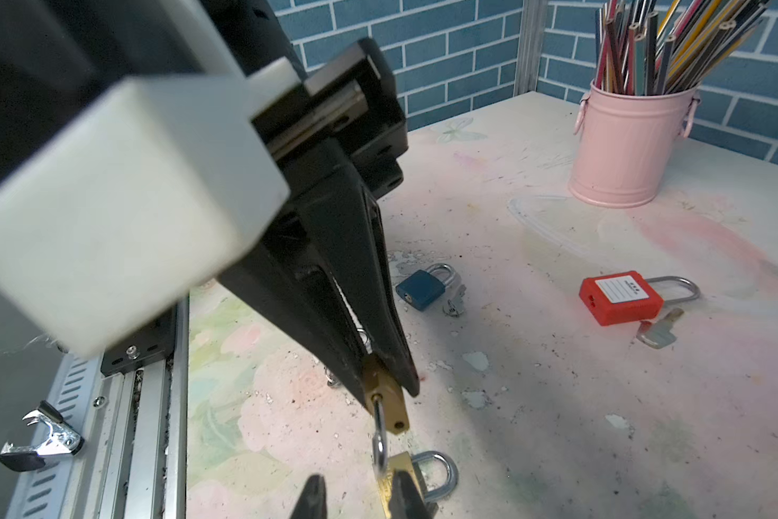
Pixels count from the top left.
What would you say the width of the red padlock near (621,299) is?
Answer: 4.1 centimetres
Which is farther away in this picture, the silver key near (656,336) or the pencil cup near (631,127)?
Answer: the pencil cup
distance camera the red padlock near (621,299)
Answer: 30.0 centimetres
From this vantage point, how far off is the dark blue padlock near (420,288)?
Answer: 36.1 centimetres
